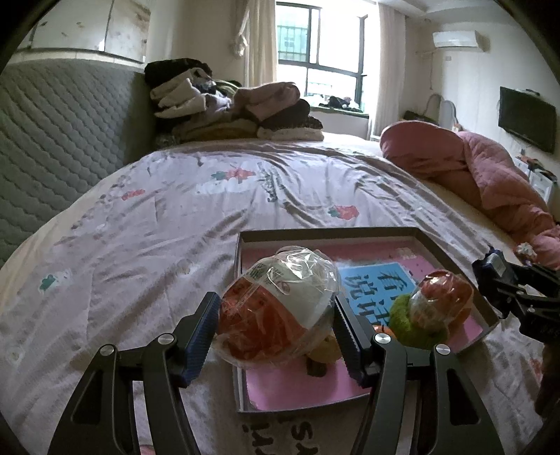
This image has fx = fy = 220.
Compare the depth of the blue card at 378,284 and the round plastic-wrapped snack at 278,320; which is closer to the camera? The round plastic-wrapped snack is closest.
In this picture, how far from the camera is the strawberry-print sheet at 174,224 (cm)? I'd say 34.1 cm.
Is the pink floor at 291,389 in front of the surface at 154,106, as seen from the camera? Yes
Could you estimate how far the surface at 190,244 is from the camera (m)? Depth: 0.296 m.
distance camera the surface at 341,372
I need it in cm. 15.6 cm from the camera.
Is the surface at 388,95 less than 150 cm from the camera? No
